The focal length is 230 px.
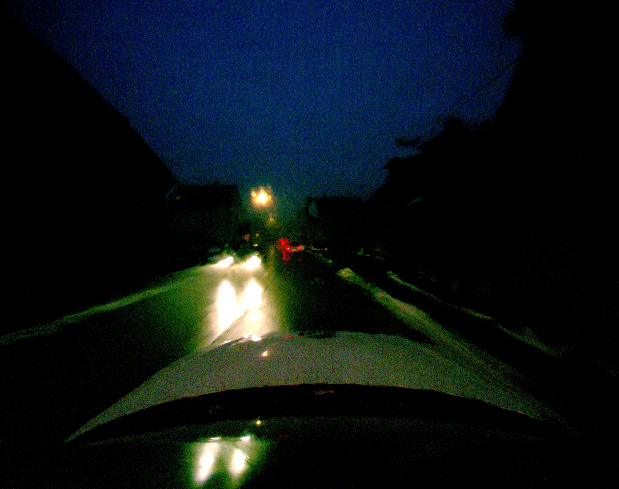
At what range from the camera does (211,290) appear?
772 cm

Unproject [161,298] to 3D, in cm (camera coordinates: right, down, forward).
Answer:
(-438, 157, 667)

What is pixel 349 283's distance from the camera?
8899 millimetres

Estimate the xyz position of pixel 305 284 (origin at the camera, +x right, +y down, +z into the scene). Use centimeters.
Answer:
(-32, 157, 893)

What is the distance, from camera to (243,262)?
12090mm

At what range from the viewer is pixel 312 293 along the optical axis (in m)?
7.22

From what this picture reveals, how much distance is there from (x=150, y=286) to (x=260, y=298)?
419cm

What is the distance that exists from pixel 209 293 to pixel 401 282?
22.9ft

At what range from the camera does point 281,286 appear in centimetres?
834

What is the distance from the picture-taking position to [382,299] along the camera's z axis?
639 centimetres

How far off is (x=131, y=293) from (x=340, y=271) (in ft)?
26.1

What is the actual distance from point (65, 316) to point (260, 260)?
7.96 m

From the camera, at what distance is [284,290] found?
24.9 ft

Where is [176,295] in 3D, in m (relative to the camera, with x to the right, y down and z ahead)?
(-4.15, 1.56, 7.01)

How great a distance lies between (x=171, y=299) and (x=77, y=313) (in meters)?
1.85

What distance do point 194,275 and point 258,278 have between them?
3.24 m

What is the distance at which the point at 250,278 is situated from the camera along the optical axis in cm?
1021

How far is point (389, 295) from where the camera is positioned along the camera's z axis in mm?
6521
